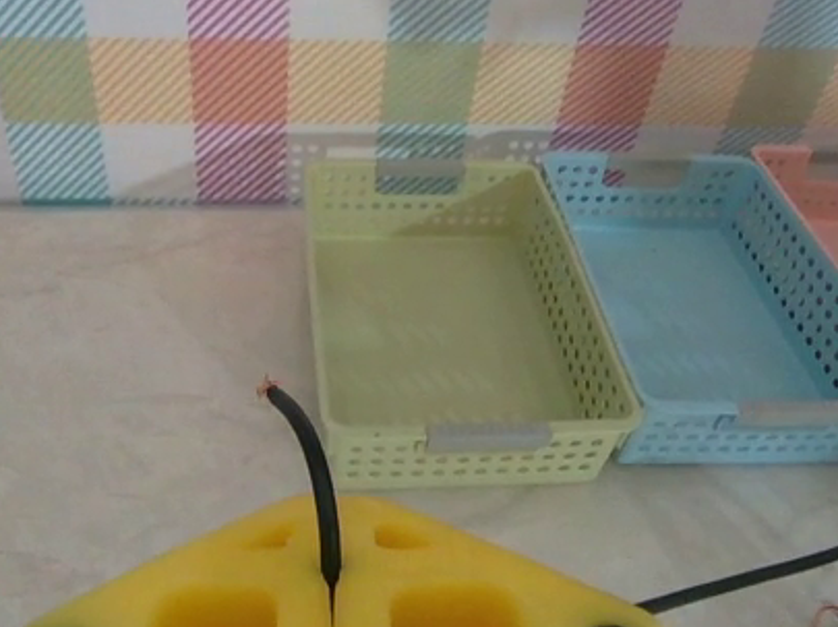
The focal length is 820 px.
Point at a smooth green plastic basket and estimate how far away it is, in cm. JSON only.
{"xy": [472, 371], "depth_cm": 64.7}
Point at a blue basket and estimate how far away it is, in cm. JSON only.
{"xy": [758, 361], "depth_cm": 66.9}
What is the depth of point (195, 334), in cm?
66.9
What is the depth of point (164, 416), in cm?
60.4
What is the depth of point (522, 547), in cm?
53.8
